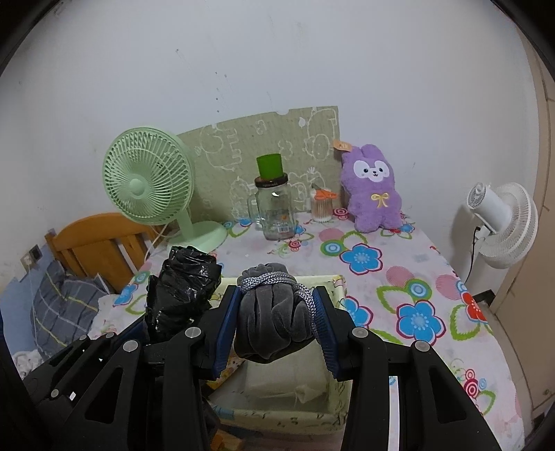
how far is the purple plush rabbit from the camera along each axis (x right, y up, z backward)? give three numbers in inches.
[8.1, 5.5, -17.3]
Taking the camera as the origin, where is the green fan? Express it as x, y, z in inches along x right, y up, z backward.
[-9.2, 5.0, -12.7]
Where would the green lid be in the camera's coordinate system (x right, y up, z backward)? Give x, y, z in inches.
[-0.4, 5.5, -16.4]
